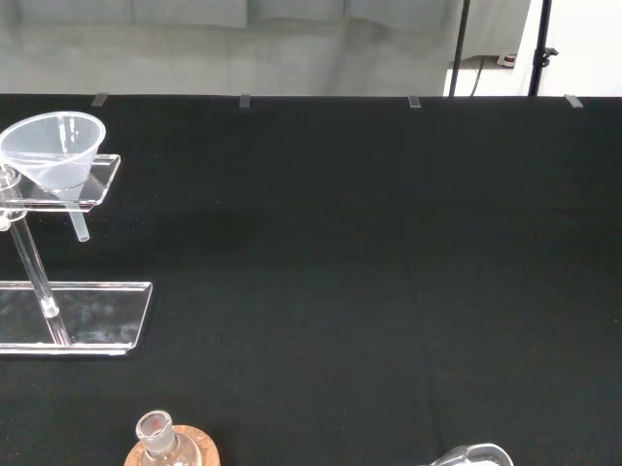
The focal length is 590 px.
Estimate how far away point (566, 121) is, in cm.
101.1
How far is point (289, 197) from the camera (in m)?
0.83
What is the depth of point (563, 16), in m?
1.29
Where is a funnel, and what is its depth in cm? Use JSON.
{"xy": [51, 148], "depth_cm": 52.4}
